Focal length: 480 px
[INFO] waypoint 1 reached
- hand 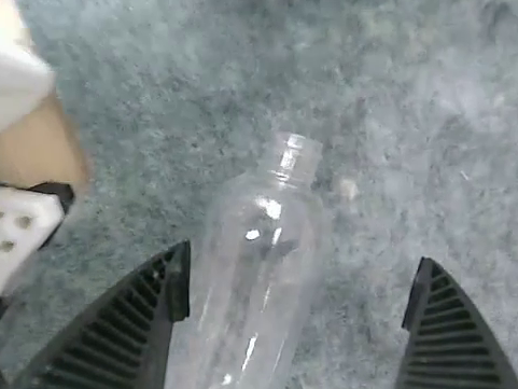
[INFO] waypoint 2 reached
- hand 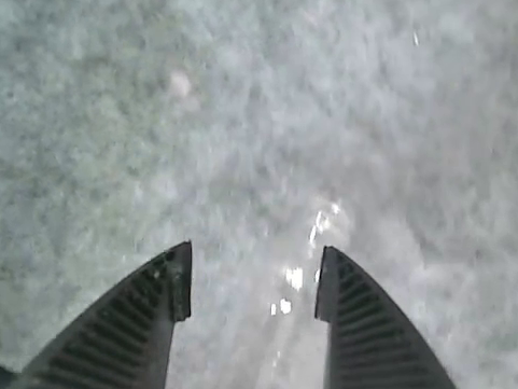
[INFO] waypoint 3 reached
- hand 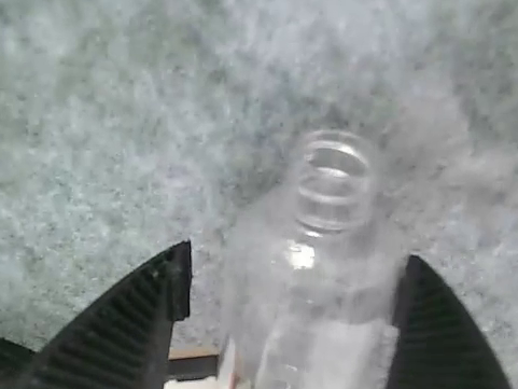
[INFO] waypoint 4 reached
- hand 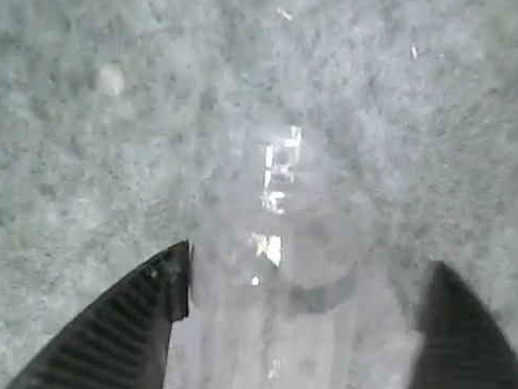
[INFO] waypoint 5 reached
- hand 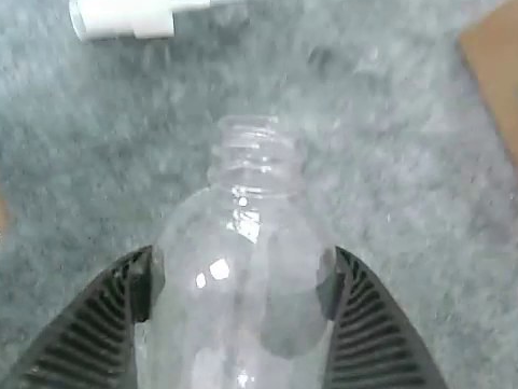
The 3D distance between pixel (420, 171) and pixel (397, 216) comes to 1.0 inches.
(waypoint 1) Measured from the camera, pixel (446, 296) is 4.4 inches away.
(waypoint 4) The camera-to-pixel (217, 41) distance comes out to 4.9 inches.
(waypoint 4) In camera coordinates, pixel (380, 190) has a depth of 5.5 inches.
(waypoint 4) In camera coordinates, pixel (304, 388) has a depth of 5.9 inches.
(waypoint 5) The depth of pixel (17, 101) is 9.1 inches.
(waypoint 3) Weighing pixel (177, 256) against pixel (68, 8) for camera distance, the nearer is pixel (68, 8).
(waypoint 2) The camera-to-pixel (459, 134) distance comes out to 6.8 inches.
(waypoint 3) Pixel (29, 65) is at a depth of 4.4 inches.
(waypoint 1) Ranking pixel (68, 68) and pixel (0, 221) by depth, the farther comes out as pixel (68, 68).
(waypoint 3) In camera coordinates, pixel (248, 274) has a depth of 5.3 inches.
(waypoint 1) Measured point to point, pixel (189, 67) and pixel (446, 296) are 4.7 inches apart.
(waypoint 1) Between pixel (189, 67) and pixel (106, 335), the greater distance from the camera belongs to pixel (189, 67).
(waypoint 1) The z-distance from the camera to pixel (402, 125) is 7.2 inches.
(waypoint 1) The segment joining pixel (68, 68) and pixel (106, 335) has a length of 4.5 inches.
